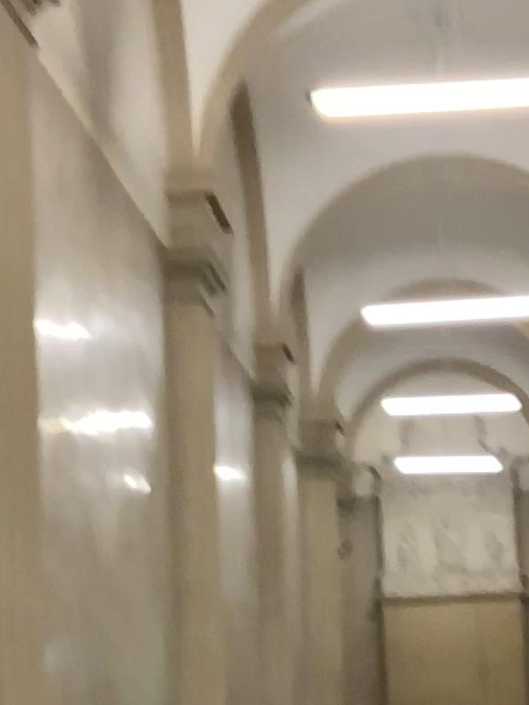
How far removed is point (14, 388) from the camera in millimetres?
4983

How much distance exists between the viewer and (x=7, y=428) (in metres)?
4.93

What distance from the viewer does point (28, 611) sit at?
16.1ft

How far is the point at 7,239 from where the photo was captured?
512 cm
